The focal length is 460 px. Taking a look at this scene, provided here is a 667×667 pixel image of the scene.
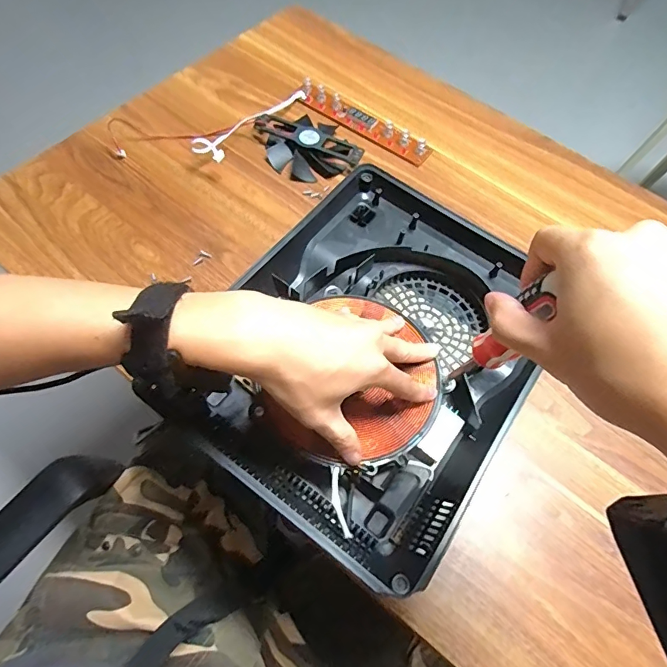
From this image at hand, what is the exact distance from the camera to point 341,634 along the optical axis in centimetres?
49.4

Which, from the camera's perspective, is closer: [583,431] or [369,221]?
[583,431]

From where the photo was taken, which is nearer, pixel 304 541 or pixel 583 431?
pixel 583 431

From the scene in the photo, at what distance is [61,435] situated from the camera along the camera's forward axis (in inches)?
22.60

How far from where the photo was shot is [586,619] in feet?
1.213

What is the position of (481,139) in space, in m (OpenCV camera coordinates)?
(0.197, -0.259, 0.617)

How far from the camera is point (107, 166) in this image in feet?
1.797

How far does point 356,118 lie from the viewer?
608 mm

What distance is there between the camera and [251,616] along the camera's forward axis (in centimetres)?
50.6

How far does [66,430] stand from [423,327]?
0.453 metres

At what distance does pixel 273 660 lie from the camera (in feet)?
1.581

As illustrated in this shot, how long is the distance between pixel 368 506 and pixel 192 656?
0.242 m

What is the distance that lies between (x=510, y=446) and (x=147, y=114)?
588 millimetres

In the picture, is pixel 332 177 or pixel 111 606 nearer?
pixel 111 606

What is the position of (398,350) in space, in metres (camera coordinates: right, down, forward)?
(0.050, 0.013, 0.359)

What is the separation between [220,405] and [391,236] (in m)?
0.250

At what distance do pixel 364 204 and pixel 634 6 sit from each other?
2.474 m

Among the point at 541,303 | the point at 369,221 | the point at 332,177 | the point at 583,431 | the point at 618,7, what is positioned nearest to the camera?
the point at 541,303

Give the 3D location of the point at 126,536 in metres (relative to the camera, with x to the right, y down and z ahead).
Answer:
(-0.233, 0.228, 0.521)

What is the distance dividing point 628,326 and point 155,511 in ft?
1.679

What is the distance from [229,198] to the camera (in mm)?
540

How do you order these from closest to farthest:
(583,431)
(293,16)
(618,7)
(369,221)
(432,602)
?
1. (432,602)
2. (583,431)
3. (369,221)
4. (293,16)
5. (618,7)

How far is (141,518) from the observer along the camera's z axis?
20.67 inches
